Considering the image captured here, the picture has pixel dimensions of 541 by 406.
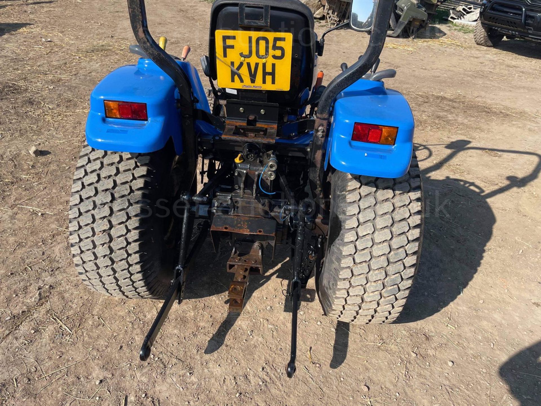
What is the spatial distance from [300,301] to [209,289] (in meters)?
0.69

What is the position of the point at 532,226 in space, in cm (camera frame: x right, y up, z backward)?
(269, -24, -409)

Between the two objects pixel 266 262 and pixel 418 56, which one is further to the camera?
pixel 418 56

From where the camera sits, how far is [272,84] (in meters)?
2.27

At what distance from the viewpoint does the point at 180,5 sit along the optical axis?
42.1 feet

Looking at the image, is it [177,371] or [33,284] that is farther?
[33,284]

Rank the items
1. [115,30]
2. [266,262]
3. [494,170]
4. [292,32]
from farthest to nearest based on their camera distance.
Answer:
1. [115,30]
2. [494,170]
3. [266,262]
4. [292,32]

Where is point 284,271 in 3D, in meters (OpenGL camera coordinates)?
(0.11, -0.55, -3.22)

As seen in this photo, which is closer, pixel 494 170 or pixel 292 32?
pixel 292 32

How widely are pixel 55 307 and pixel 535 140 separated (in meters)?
6.65

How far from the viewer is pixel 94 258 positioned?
236 centimetres

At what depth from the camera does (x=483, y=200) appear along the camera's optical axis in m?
4.44

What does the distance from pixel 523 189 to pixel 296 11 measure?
3.90 meters

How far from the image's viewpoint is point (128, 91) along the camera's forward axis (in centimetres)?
223

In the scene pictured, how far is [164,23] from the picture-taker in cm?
1070

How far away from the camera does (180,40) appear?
9.45 metres

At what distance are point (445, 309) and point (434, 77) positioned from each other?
6.94 m

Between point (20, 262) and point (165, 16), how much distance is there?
10.2 metres

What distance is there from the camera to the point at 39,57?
7.43 meters

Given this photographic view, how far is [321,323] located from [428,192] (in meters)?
2.34

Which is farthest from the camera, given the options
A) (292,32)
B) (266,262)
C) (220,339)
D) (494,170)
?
(494,170)

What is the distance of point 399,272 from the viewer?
92.1 inches

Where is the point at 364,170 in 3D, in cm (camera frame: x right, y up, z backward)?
(49, 17, -208)
